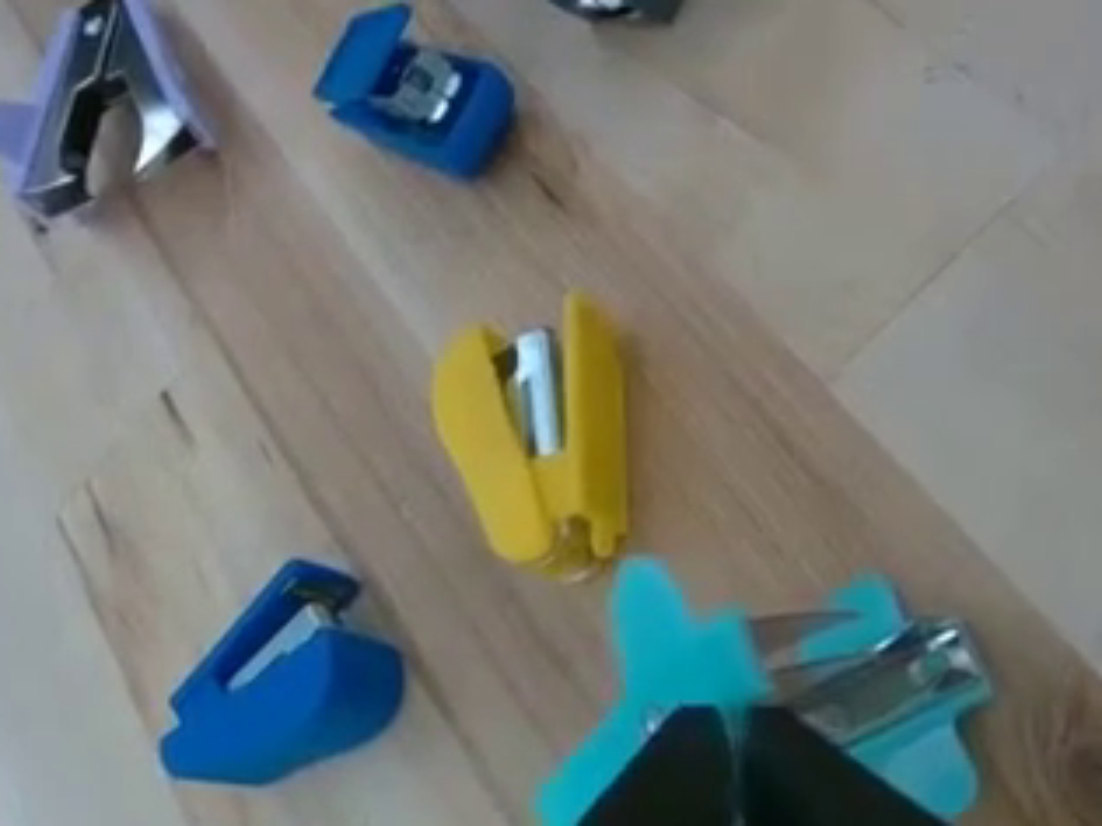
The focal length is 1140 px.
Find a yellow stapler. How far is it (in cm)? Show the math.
Pixel: (530, 390)
Edge pixels: (510, 337), (592, 568)
Size in the image = sqrt((592 - 510)^2 + (568 - 337)^2) = 245 px
Real size ≈ 3.7 cm
Depth = focal length * real size / size in the image = 1140 * 3.7 / 245 = 17.2 cm
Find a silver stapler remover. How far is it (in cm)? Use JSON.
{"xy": [110, 61], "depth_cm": 23.7}
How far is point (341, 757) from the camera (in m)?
0.185
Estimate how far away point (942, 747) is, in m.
0.134
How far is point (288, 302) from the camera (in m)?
0.214
